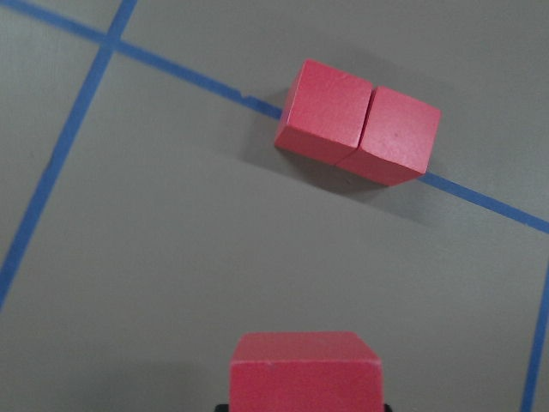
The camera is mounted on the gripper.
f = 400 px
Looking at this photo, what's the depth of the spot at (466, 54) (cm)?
Looks like 34.9 cm.

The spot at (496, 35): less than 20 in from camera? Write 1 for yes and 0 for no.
1

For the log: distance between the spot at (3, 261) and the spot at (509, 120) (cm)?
About 41.0 cm apart.

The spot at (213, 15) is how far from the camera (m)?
Around 0.309 m.

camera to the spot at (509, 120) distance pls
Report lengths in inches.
Roughly 13.7 in from the viewpoint.

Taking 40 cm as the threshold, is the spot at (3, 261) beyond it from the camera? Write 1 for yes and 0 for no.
0

